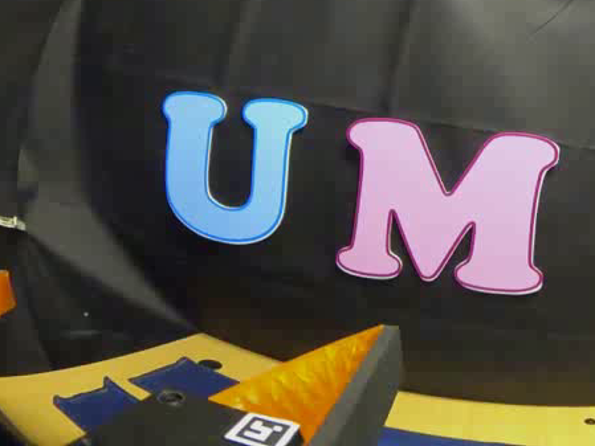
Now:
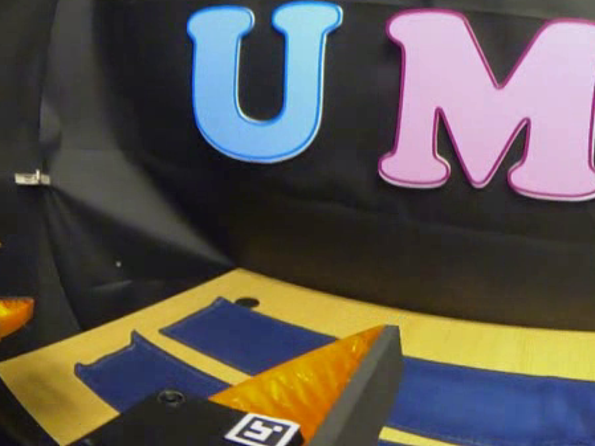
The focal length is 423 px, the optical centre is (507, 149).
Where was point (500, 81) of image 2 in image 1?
[448, 188]
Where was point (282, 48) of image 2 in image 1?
[251, 141]
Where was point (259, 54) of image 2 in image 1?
[229, 144]
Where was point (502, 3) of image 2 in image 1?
[453, 114]
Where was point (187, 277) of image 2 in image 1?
[152, 335]
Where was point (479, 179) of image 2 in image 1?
[427, 274]
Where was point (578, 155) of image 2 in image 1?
[519, 256]
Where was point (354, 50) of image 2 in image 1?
[317, 150]
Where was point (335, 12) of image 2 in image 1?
[301, 112]
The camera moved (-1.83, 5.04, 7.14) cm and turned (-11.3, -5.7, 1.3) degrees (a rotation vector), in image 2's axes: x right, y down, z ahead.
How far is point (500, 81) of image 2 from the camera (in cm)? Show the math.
In image 1: (448, 188)
Lens distortion: too large to triangulate
Depth ≈ 65.5 cm
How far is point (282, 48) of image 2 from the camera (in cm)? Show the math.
In image 1: (251, 141)
Lens distortion: too large to triangulate
Depth ≈ 67.6 cm
